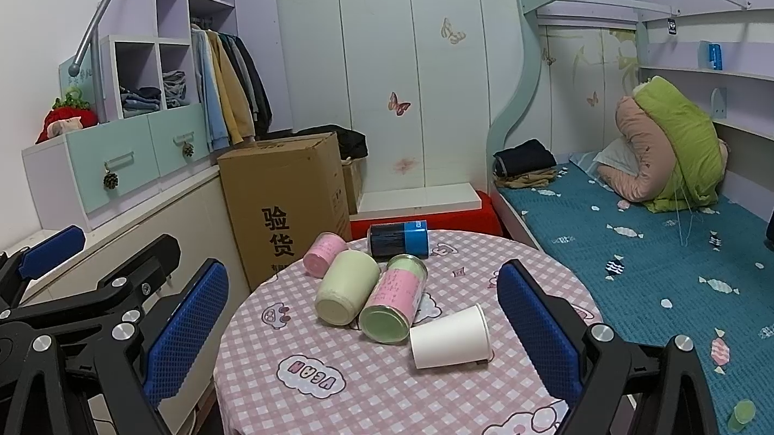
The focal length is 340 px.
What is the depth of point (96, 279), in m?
0.631
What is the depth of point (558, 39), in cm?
161.4
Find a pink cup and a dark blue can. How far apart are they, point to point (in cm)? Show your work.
Pink cup: pixel (329, 244), depth ≈ 60.3 cm
Dark blue can: pixel (402, 237), depth ≈ 60.1 cm
Offset across the image ≈ 13.3 cm
Depth offset = 60.3 - 60.1 = 0.2 cm
Total distance = sqrt(offset across the image^2 + depth offset^2) = sqrt(13.3^2 + 0.2^2) = 13.3 cm
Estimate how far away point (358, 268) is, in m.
0.488
